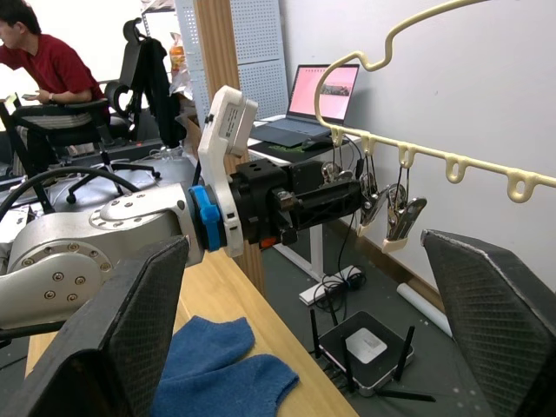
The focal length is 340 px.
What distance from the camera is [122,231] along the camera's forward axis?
0.20 m

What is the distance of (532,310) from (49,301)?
22.3cm

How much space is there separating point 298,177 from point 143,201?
10.9 cm

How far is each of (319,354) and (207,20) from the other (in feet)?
3.09

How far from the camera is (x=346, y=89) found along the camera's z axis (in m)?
1.23

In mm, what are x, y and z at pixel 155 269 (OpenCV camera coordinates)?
(-29, 15, 78)

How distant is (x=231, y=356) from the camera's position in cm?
39.1

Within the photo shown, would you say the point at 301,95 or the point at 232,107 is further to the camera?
the point at 301,95

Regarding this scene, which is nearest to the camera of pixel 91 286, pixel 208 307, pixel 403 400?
pixel 91 286

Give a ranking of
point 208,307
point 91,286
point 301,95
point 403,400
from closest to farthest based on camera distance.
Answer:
point 91,286 → point 208,307 → point 403,400 → point 301,95

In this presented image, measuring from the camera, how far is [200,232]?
0.776 feet

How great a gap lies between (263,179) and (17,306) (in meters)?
0.16

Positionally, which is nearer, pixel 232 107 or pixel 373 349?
pixel 232 107

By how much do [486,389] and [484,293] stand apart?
0.071ft

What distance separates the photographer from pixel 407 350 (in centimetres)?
91.2

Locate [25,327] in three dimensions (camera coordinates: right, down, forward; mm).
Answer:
(-147, 70, 194)

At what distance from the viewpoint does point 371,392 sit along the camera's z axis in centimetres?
94.1

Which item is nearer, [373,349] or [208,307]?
[208,307]

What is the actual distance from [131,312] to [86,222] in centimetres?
17.0

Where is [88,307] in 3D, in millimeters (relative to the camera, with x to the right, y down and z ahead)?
(-37, 20, 66)

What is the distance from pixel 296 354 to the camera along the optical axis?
1.324 feet

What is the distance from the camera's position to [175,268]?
0.306ft

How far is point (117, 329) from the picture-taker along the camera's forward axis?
0.200 ft
